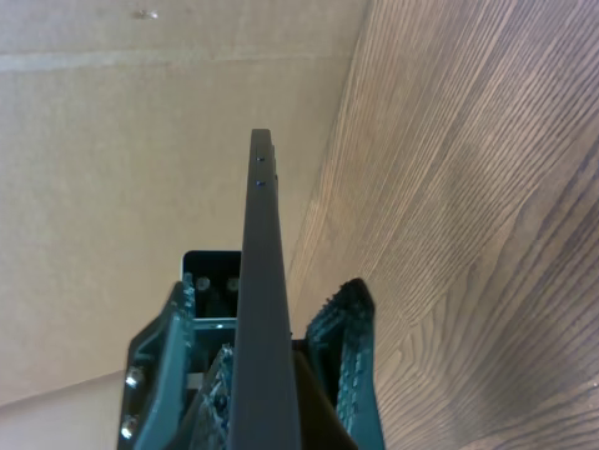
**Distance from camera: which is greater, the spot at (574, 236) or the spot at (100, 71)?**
spot at (100, 71)

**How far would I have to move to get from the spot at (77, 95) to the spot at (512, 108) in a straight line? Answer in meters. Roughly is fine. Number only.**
0.38

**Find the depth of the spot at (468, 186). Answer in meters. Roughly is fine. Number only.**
0.37

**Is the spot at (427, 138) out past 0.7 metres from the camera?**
no

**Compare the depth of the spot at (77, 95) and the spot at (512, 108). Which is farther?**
spot at (77, 95)

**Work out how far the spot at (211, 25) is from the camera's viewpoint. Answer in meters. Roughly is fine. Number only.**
0.38

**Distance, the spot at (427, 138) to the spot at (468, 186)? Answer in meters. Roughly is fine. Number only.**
0.06

